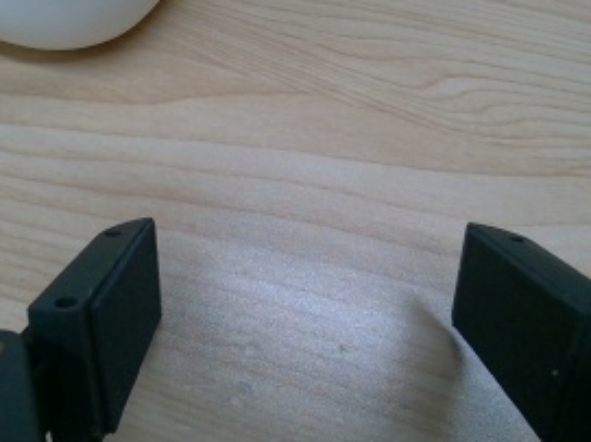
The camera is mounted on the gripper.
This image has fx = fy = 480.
[request] Say which is nearer to the lens: point (73, 203) or point (563, 408). Return JSON.
[reply] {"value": "point (563, 408)"}
[request] Estimate the camera's range to point (371, 427). In inches, please. Return JSON.
[reply] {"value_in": 3.8}
[request] Checking: how far is point (469, 25) from my camera right now? In inches, please. Return JSON.
[reply] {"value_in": 6.5}
